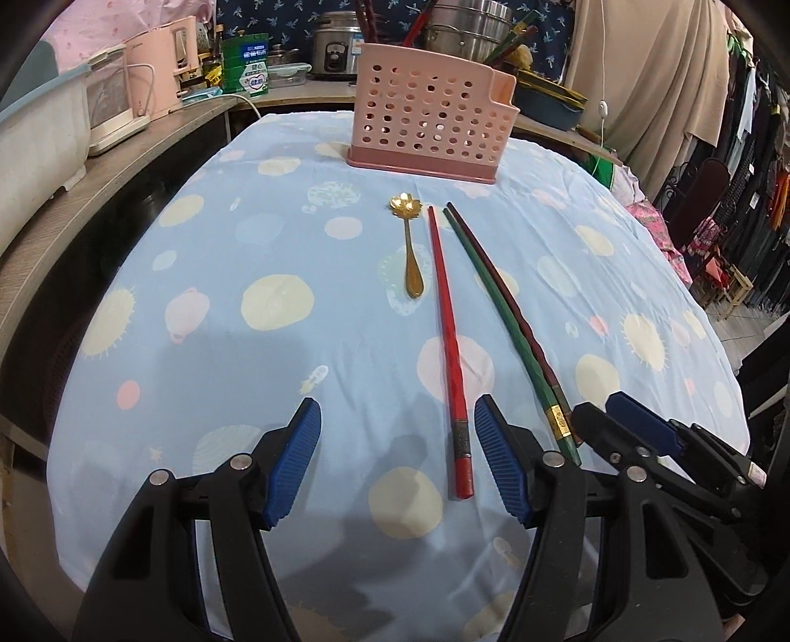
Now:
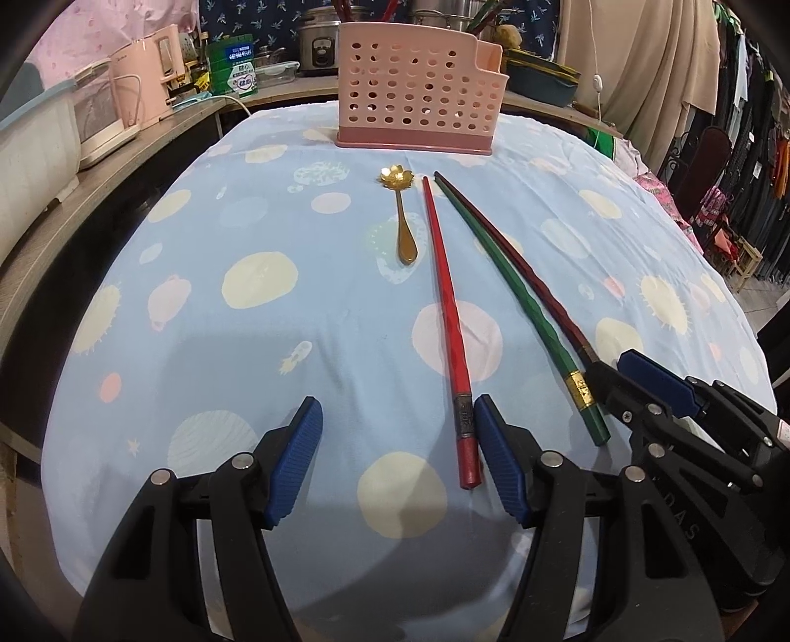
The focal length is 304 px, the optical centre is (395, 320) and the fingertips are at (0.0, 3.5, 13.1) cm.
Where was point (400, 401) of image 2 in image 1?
[406, 424]
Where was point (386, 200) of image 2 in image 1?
[395, 229]
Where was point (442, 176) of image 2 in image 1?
[452, 209]
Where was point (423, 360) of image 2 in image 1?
[426, 388]
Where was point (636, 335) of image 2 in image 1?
[614, 372]
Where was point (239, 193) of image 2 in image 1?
[254, 207]
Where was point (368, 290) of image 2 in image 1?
[378, 321]
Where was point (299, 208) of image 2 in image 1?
[313, 230]
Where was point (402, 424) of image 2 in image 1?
[407, 444]
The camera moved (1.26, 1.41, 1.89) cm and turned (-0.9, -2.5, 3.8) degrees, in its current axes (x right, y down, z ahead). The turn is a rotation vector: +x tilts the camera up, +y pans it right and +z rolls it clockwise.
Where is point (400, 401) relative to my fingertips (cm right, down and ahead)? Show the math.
Same point in image 1: (406, 424)
Lens distortion: small
With the camera's turn undone = (406, 424) rotated by (0.9, 2.5, -3.8) degrees = (426, 418)
Disparity in x = 426 - 400 = 26 px
Pixels from centre = 426 - 395 = 31 px
Depth = (focal length * move right - pixels from centre * move ahead) / disparity = (304 * 1.26 - 31 * 1.89) / 26 = (383.04 - 58.59) / 26 = 324.45 / 26 = 12.5 cm
Right of the camera = (x - centre x) * depth / focal length = (400 - 395) * 12.5 / 304 = 0.2 cm
Down from the camera = (y - centre y) * depth / focal length = (401 - 320) * 12.5 / 304 = 3.3 cm
Offset = (right, down, depth) - fingertips = (0.2, 3.3, 12.5) - (0.0, 3.5, 13.1) = (0.2, -0.2, -0.6) cm
If I closed now, would that point be between the fingertips? yes
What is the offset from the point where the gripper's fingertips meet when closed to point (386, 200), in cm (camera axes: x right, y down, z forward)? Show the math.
Same point in image 1: (395, 229)
Lens distortion: too large to triangulate
Estimated depth: about 22.1 cm
Right of the camera: about -0.7 cm
Down from the camera: about -9.2 cm
Offset = (right, down, depth) - fingertips = (-0.7, -9.2, 22.1) - (0.0, 3.5, 13.1) = (-0.7, -12.7, 9.0) cm
If I closed now, would that point be between the fingertips? no
